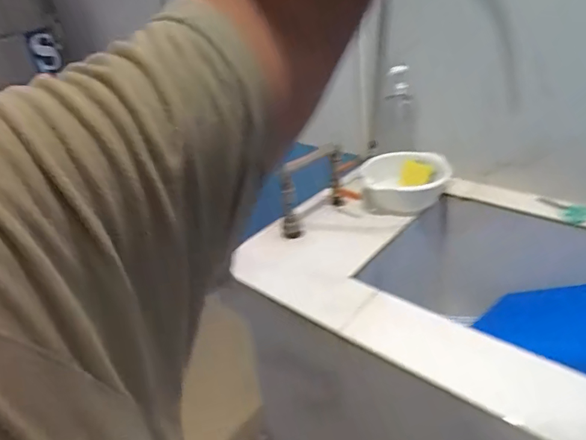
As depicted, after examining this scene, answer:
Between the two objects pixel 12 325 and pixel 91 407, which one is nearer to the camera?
pixel 12 325

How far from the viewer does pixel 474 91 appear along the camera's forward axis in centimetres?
105.2

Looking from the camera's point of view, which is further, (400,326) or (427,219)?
(427,219)

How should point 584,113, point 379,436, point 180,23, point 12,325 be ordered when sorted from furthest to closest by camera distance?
point 584,113, point 379,436, point 180,23, point 12,325

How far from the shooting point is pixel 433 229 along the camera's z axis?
1148 millimetres

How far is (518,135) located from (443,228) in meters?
0.284

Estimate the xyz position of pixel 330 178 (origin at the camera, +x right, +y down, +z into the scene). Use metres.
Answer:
(0.096, -0.107, 1.115)

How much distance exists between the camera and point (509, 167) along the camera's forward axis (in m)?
1.074

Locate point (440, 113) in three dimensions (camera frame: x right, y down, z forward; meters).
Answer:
(0.374, -0.270, 1.105)

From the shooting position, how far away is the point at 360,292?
0.817 metres

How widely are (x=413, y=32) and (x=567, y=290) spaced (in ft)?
2.167

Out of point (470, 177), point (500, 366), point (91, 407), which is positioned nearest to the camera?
point (91, 407)

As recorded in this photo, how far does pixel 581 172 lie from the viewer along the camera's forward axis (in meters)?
0.989

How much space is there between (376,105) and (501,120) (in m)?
0.310

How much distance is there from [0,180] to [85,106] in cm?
4.3

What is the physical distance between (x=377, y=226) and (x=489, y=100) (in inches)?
16.16

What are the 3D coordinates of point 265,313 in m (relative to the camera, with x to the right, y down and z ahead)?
(-0.051, 0.175, 0.816)

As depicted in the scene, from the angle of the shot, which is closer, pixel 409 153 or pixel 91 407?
pixel 91 407

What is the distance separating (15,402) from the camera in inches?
5.48

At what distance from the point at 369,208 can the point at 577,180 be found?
47.3 cm

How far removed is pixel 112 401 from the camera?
0.172 m

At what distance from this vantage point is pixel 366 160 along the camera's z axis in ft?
3.816

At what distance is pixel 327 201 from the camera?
43.38 inches
